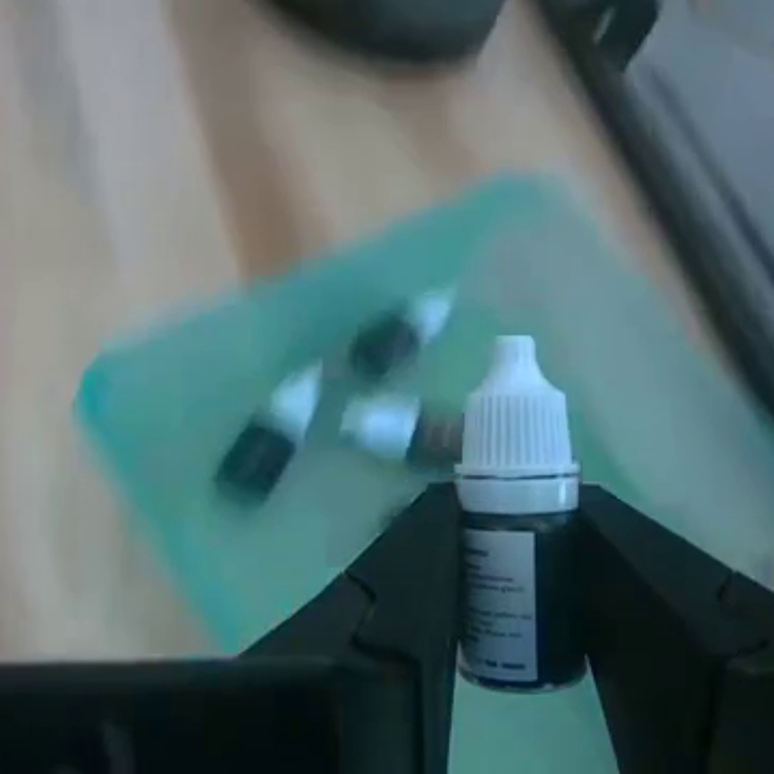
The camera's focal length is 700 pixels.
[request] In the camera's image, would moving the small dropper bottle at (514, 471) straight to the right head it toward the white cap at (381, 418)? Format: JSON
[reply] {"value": "no"}
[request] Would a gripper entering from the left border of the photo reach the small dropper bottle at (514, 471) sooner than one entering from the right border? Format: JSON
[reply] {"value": "no"}
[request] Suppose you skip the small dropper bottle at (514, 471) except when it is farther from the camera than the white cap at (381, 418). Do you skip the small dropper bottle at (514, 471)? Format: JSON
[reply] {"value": "yes"}
